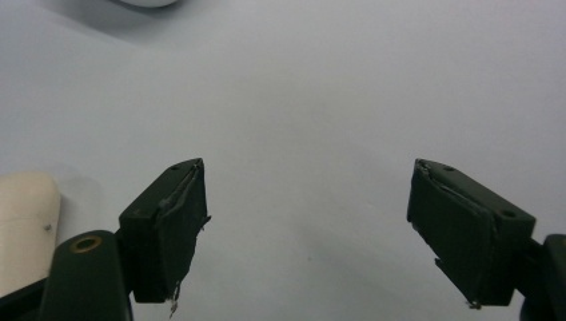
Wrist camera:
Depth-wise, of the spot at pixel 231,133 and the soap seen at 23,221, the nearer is the soap seen at 23,221.
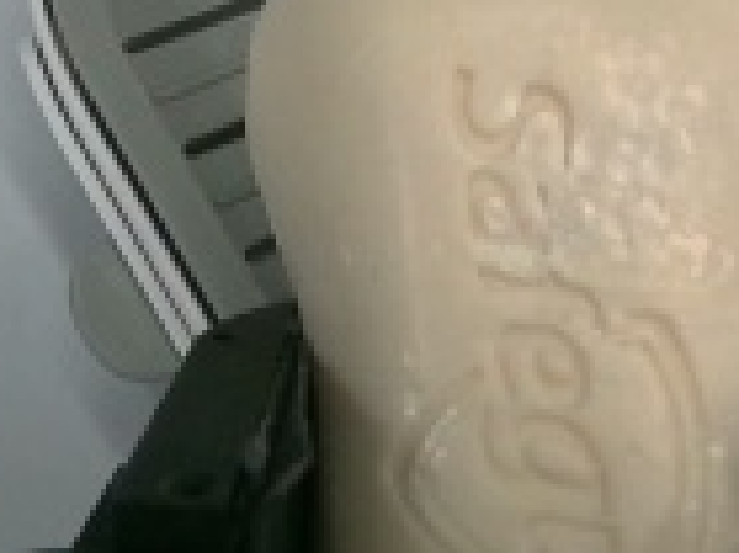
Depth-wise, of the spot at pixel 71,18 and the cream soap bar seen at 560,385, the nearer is the cream soap bar seen at 560,385.
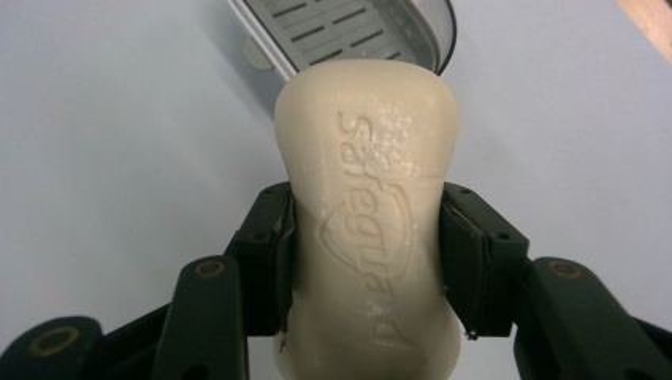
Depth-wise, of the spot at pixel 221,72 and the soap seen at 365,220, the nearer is the soap seen at 365,220.
